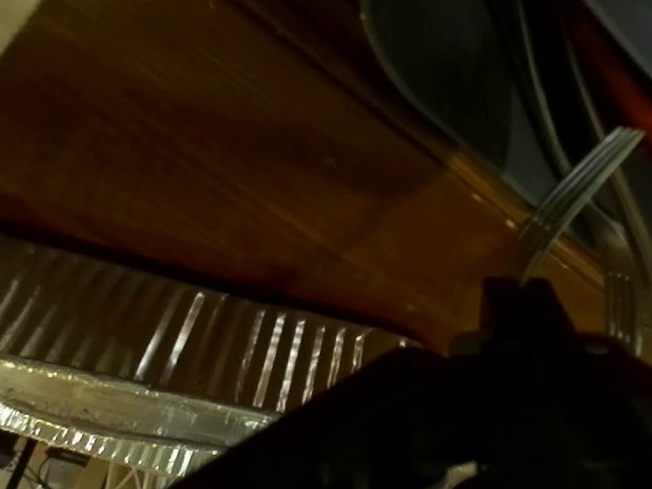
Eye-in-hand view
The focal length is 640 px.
Could you figure out which of point (629, 307) and point (139, 439) is farther away? Answer in a sentence. -> Point (139, 439) is the more distant one.
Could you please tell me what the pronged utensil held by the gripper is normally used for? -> It is normally used for picking up and eating food.
Please report the distance between the lens and the fork at (580, 188). Use cm. Tell me briefly. -> 16.7 centimetres from the camera.
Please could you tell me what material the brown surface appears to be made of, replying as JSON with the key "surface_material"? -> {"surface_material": "wood"}
I'd like the distance from the camera to point (315, 347). Use cm. Tell me briefly. -> Close to 29.3 centimetres.
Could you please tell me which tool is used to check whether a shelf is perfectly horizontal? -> A spirit level
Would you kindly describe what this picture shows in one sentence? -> In a dim close-up, a dark gripper holds a fork near a grey tray of cutlery, with a shiny ribbed container at the lower left.
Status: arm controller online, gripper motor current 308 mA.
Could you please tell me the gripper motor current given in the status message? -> The gripper motor current is 308 mA.
